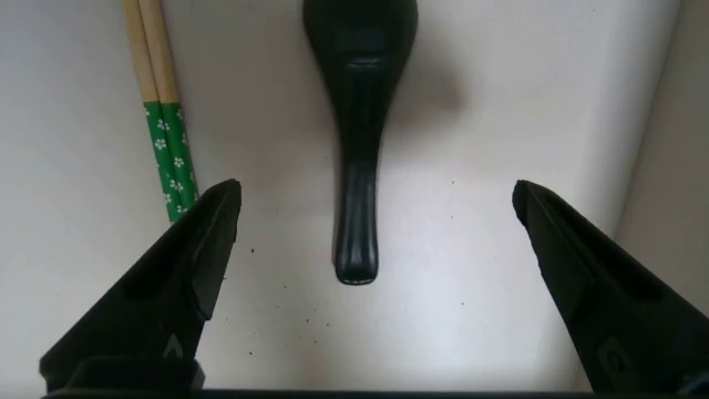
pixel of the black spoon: (360, 111)
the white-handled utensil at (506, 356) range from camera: Not in view.
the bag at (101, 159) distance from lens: No bag visible.
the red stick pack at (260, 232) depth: Not in view.
